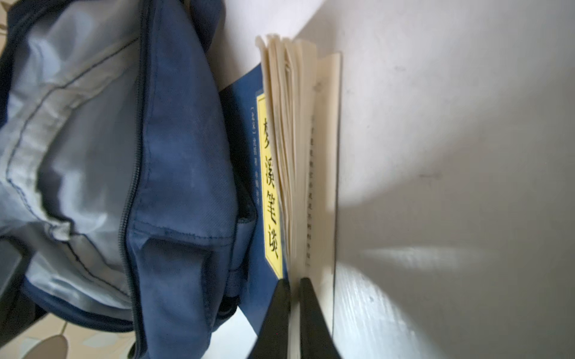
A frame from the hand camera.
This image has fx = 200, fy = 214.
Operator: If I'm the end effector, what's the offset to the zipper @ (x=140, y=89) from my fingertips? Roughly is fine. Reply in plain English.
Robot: Looks like 9 cm to the left, 8 cm up and 6 cm forward.
